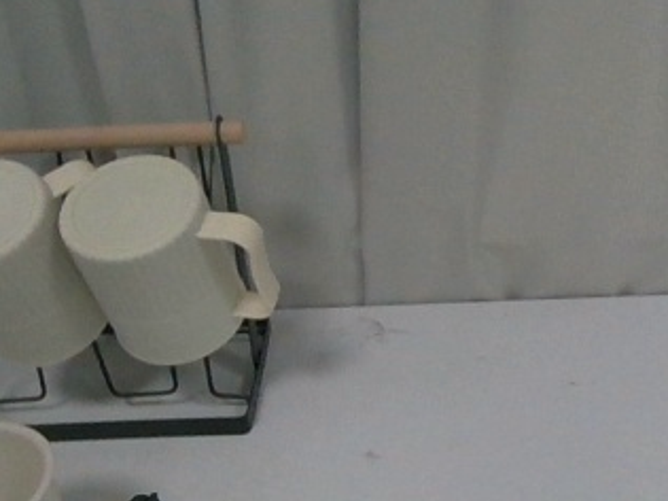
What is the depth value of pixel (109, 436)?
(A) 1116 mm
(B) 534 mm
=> (B) 534 mm
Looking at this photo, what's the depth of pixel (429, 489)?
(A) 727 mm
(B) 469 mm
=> (B) 469 mm
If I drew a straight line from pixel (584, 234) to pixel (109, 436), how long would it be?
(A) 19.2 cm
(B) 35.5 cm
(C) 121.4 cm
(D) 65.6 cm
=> (B) 35.5 cm
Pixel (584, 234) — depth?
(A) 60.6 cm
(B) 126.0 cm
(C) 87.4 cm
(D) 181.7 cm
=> (A) 60.6 cm
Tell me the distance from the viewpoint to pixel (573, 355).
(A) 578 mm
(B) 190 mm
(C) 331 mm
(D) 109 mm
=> (A) 578 mm
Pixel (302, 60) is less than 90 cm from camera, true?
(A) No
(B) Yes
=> (B) Yes
